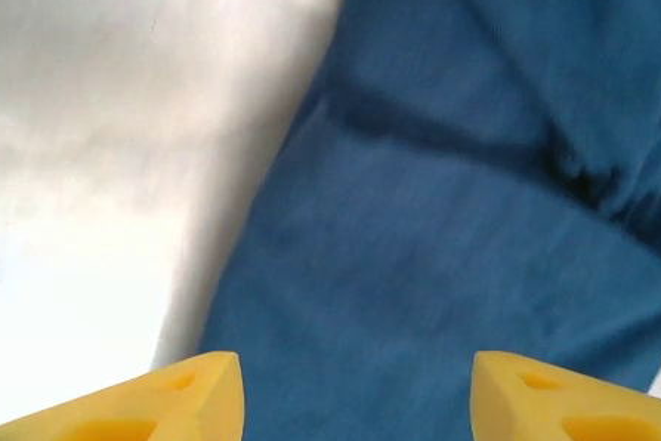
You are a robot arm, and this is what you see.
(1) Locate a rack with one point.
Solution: Can't see any rack
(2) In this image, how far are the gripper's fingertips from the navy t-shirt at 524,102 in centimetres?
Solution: 11.5
